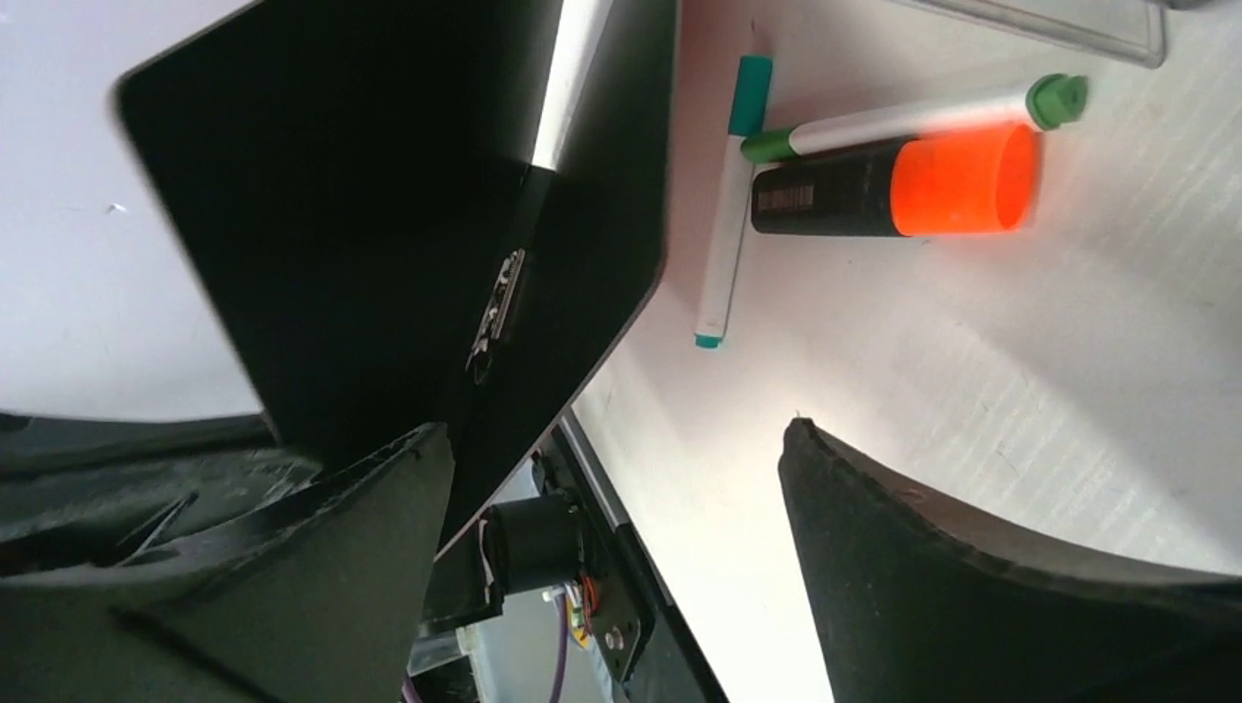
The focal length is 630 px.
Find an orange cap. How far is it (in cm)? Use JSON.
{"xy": [964, 172], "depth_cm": 15.9}
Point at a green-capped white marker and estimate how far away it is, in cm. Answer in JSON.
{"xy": [1046, 103], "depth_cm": 14.6}
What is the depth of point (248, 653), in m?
0.068
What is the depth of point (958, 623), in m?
0.072
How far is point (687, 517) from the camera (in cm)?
32.3
